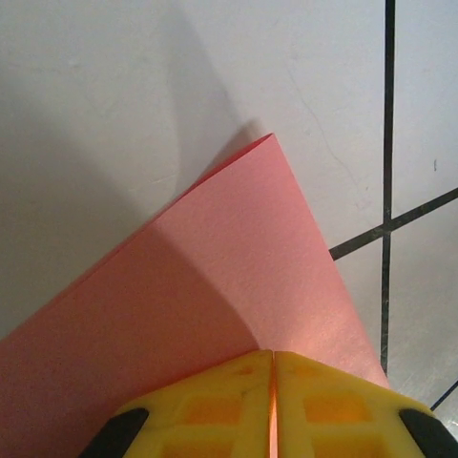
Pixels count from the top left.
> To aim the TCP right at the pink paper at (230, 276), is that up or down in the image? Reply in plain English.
For the jaws to point directly at the pink paper, the camera frame direction is up.
